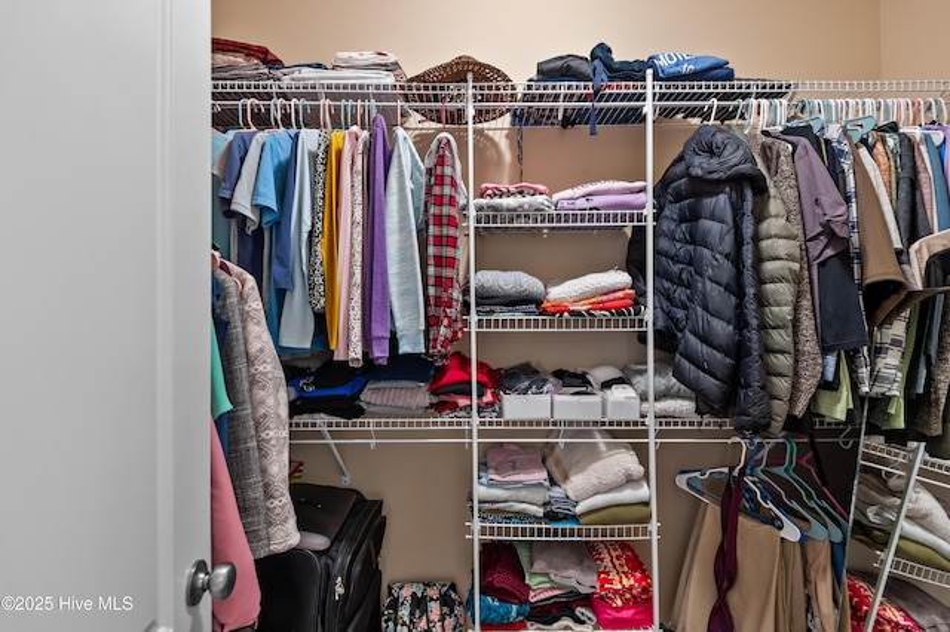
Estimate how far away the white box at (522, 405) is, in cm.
181.2
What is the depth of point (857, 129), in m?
1.722
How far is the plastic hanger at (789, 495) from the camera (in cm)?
187.3
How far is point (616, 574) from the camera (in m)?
1.818
